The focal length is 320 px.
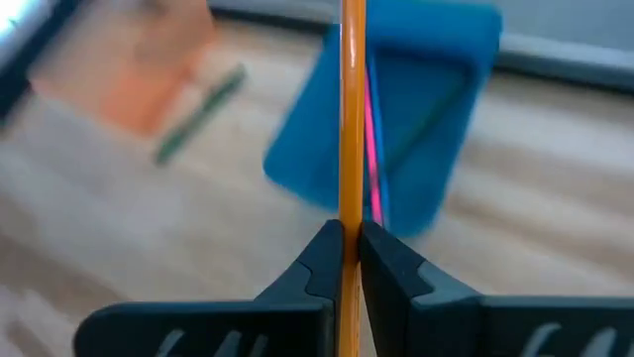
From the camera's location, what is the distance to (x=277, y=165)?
9.81 inches

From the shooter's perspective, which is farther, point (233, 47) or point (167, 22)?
point (233, 47)

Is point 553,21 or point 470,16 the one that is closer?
point 470,16

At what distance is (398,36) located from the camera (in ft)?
0.963

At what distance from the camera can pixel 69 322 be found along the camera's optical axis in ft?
0.959

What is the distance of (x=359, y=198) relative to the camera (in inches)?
4.19

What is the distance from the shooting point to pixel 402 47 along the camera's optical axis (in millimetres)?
302

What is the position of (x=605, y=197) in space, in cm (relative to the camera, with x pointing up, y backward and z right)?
(-1.4, -23.3, 20.8)

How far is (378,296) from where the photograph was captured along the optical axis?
77 millimetres

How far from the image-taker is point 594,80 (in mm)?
265

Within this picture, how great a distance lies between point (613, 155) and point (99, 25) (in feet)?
1.784

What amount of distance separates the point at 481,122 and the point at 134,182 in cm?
34.8

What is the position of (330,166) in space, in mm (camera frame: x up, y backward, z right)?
(12, -291, 7)

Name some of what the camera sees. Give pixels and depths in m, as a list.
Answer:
- orange pencil (353, 118): 0.108 m

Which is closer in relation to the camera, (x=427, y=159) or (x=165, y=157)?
(x=427, y=159)

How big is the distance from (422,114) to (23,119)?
1.653ft

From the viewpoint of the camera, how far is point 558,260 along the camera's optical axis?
0.736 ft

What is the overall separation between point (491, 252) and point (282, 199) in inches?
6.86
